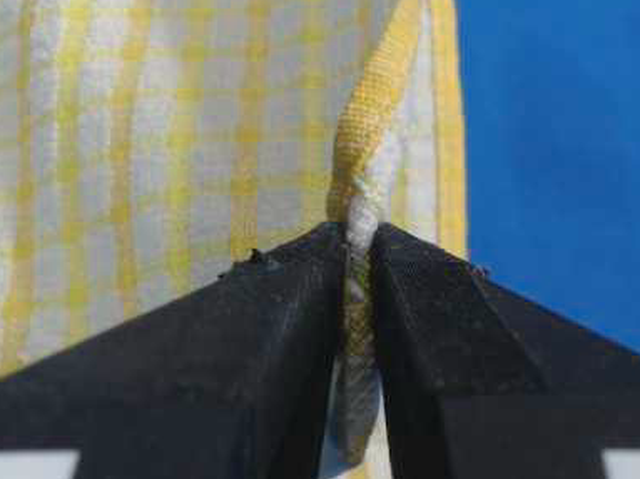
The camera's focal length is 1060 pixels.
(1) How do pixel 542,19 and pixel 59,129 compare, which is closer to the camera?
Solution: It looks like pixel 59,129 is nearer.
(2) Tell me which of pixel 490,207 and pixel 199,276 is more distant from the lens.
Solution: Pixel 490,207 is farther.
(3) Checking: how far is pixel 455,136 from pixel 542,19, in inches?
Solution: Roughly 2.5 in in a straight line.
